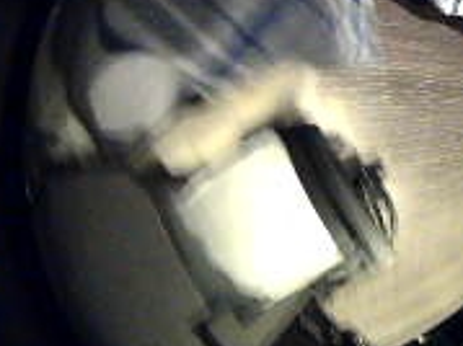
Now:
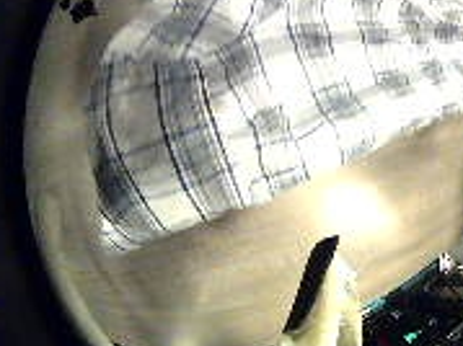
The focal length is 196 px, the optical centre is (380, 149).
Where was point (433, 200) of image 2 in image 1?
out of view
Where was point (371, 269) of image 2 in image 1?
[413, 316]
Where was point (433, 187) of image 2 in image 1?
out of view
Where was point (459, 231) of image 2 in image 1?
out of view
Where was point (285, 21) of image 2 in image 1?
out of view
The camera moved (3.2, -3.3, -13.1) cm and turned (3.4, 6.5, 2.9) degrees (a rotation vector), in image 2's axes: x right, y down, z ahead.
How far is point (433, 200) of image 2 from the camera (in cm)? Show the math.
Match in image 1: out of view, so can't triangulate
Depth ~ 29.6 cm
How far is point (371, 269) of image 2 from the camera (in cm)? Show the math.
Match in image 1: (413, 316)
Lens distortion: too large to triangulate
Depth ~ 24.5 cm
